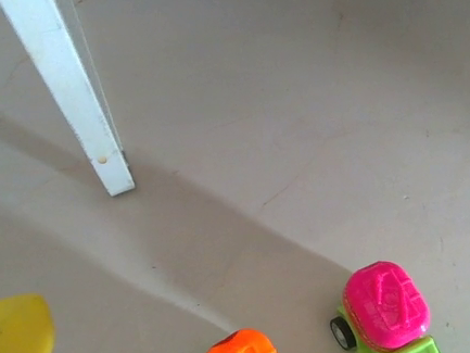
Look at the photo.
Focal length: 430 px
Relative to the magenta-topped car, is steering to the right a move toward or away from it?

toward

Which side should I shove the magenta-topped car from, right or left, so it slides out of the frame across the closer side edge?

left

